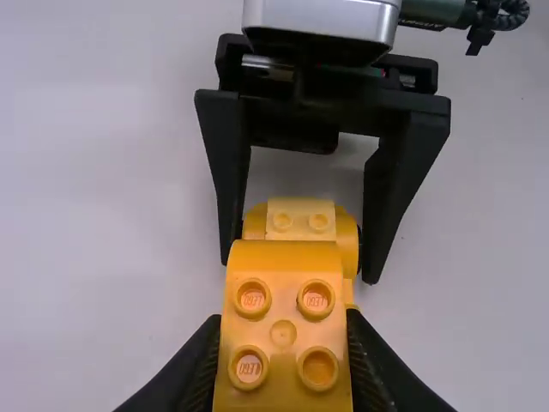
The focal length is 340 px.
[INFO] point (304, 190) minus point (291, 399) depth: 0.131 m
[INFO] distance from camera to point (340, 112): 0.148 m
[INFO] point (85, 187) depth estimate: 0.212 m
[INFO] range point (340, 112) to point (248, 106): 0.043 m
[INFO] point (517, 347) camera depth: 0.162 m
